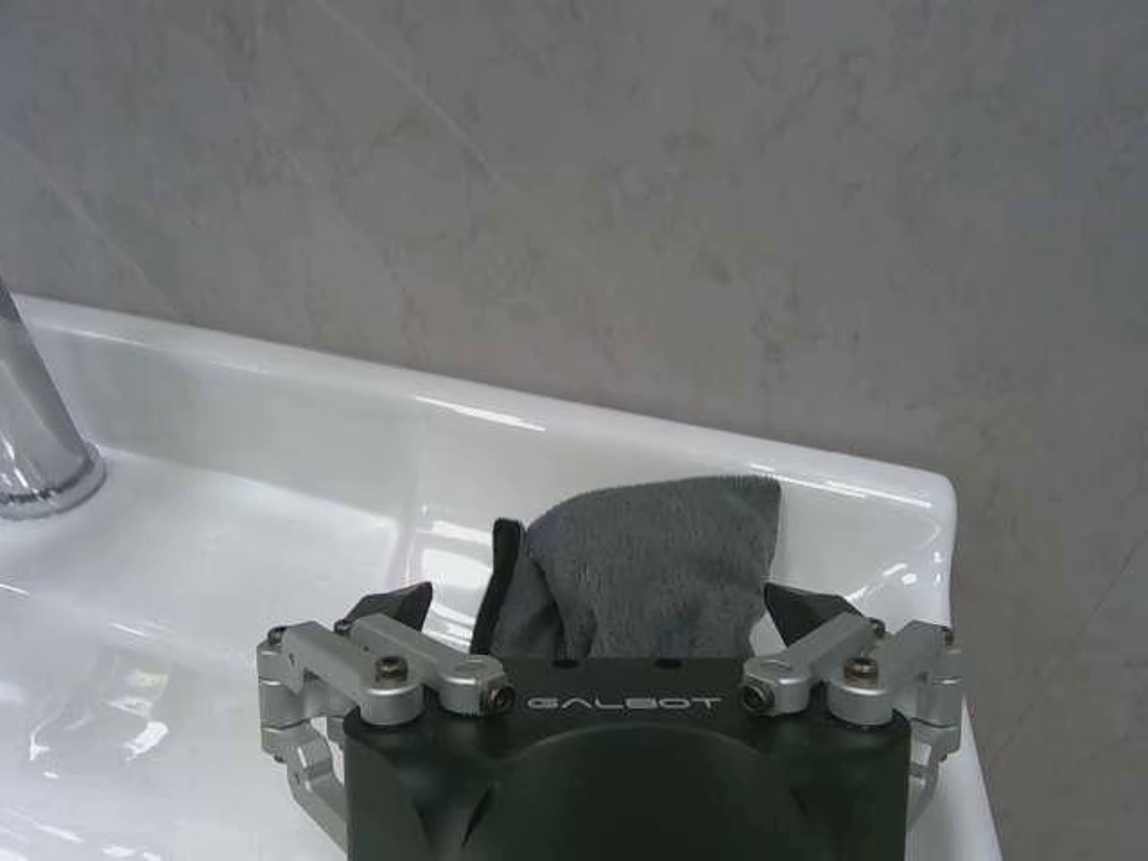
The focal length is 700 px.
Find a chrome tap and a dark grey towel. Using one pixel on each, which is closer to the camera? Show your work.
Chrome tap: at (36, 451), depth ≈ 31.1 cm
Dark grey towel: at (650, 562), depth ≈ 23.1 cm
Depths: 23.1 < 31.1
Closer to the camera: dark grey towel
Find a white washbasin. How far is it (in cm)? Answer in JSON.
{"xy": [271, 422], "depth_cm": 32.2}
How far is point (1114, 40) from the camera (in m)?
0.195
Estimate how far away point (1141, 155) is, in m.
0.206
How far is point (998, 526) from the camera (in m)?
0.278
